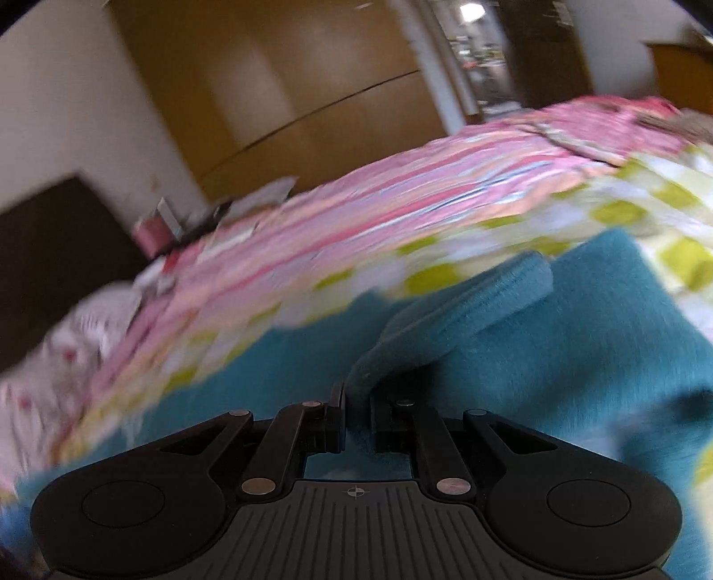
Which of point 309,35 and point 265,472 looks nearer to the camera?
point 265,472

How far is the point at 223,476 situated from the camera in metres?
0.063

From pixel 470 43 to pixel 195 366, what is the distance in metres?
5.175

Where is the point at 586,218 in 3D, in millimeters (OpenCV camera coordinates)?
(238, -94, 275)

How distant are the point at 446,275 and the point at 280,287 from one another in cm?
26.6

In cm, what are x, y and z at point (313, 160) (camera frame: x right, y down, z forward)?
(-26.3, -91.4, 188.3)

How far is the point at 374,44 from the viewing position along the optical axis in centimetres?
148.9

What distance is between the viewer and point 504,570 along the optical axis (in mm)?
34

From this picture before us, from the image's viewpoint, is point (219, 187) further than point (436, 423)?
Yes

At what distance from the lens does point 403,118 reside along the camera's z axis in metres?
1.754

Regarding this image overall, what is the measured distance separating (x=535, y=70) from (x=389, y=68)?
56.10 inches

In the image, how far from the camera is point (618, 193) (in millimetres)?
277

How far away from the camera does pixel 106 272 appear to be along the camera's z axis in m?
0.990

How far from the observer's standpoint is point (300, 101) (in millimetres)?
1680

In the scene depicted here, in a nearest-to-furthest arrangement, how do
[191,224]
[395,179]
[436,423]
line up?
[436,423] → [395,179] → [191,224]

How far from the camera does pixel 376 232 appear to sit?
485 mm

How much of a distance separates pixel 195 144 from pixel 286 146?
24.66 inches
